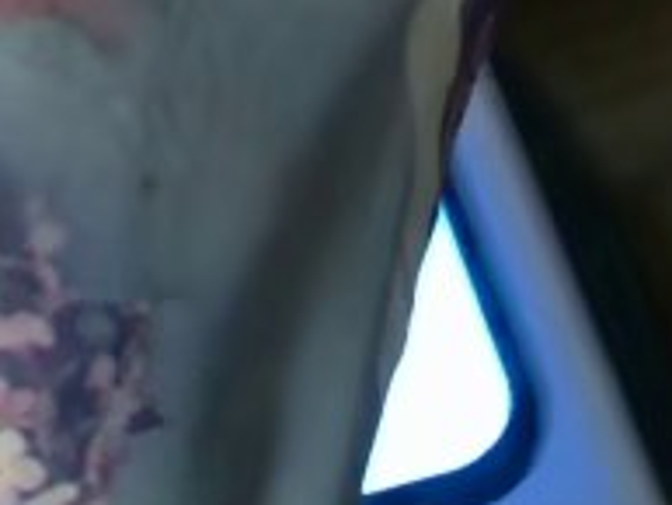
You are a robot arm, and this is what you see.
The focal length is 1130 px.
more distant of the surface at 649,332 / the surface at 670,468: the surface at 649,332
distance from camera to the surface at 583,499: 17.8 cm
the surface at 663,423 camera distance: 20.7 cm
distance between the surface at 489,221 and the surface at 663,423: 4.9 cm
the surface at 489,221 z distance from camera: 18.7 cm
